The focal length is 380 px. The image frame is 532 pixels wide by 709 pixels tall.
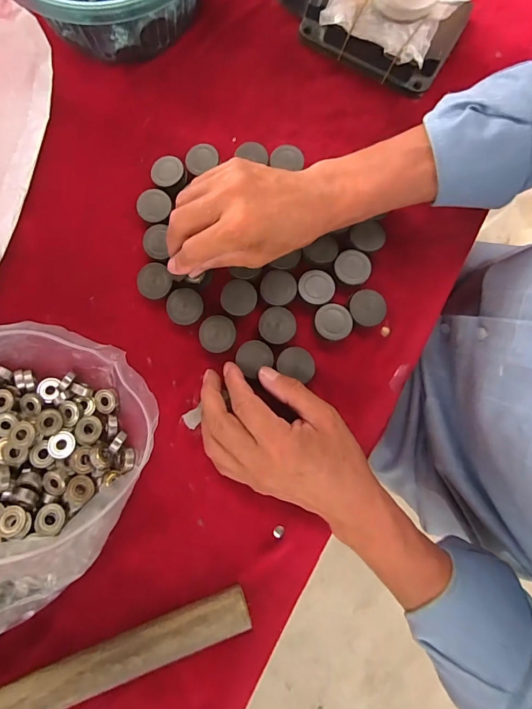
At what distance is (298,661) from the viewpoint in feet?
3.45

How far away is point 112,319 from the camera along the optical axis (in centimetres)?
34.3

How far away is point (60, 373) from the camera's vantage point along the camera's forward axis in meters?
0.33

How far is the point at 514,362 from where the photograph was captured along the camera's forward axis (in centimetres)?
32.1

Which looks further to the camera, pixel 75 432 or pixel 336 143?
pixel 336 143

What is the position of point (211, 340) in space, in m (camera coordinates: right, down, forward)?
(-0.053, -0.017, 0.337)

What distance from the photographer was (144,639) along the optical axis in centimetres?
31.7

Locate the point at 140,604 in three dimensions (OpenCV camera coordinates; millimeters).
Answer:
(-110, 201, 342)

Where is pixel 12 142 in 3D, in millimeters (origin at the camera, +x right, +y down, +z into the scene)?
(-256, -215, 324)

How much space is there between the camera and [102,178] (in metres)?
0.34

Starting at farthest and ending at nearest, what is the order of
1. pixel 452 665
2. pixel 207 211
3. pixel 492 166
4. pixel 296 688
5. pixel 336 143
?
pixel 296 688 → pixel 336 143 → pixel 452 665 → pixel 492 166 → pixel 207 211

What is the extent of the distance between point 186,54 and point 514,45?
34.9 cm

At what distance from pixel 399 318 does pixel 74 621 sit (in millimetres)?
381

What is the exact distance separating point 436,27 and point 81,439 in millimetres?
504

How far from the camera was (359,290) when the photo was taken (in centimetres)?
35.5

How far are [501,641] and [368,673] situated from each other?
1034mm

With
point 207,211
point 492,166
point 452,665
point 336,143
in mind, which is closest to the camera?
point 207,211

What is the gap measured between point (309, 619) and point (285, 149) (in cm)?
108.6

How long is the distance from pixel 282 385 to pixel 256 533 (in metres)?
0.13

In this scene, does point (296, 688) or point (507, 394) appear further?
point (296, 688)

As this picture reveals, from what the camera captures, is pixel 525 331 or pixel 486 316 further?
pixel 486 316

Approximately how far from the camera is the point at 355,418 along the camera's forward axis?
0.36 metres

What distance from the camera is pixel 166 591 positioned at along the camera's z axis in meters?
0.35
